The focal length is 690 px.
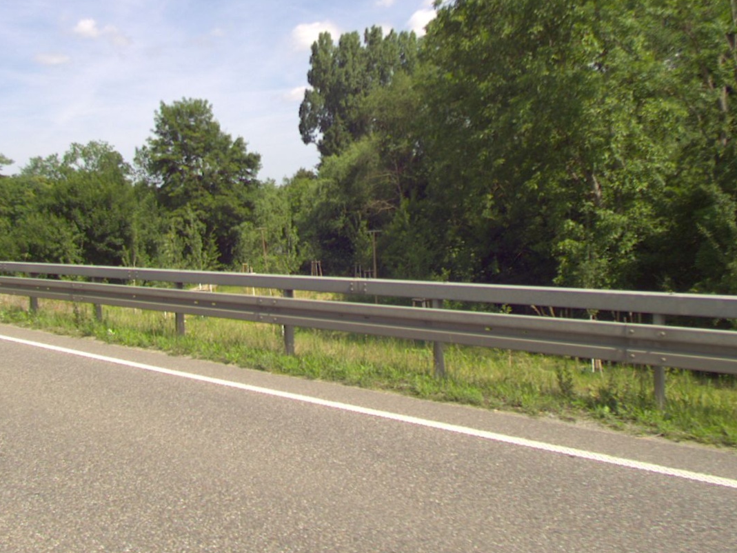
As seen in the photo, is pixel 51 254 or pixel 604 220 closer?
pixel 604 220

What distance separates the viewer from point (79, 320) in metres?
10.5

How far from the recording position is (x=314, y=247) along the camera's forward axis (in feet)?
177

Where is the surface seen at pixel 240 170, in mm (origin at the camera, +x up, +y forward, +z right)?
(9701, 63417, -12153)

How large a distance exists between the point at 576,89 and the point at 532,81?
1372 mm

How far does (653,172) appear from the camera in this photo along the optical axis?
3153 cm

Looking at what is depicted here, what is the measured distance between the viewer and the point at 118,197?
2003 inches

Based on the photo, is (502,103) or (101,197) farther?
(101,197)

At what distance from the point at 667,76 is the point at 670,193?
872cm

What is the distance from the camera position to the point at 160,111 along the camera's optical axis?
62.0m

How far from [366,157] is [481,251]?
714 inches

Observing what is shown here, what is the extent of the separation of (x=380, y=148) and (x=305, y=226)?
12323 millimetres

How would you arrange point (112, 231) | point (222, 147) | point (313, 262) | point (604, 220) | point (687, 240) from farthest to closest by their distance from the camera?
point (222, 147), point (313, 262), point (112, 231), point (604, 220), point (687, 240)

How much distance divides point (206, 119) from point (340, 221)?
54.4 feet

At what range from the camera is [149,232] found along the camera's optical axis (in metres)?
54.1

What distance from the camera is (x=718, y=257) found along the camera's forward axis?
78.7ft

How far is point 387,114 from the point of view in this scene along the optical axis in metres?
48.7

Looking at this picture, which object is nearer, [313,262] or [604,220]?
[604,220]

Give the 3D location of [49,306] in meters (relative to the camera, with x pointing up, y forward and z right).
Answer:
(-0.60, 12.99, -6.30)

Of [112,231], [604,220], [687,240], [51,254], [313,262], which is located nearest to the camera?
[687,240]

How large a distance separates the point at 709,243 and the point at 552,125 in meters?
8.21

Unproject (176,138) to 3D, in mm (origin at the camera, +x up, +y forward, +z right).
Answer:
(12338, 61085, -17746)

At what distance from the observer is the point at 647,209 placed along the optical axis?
1225 inches
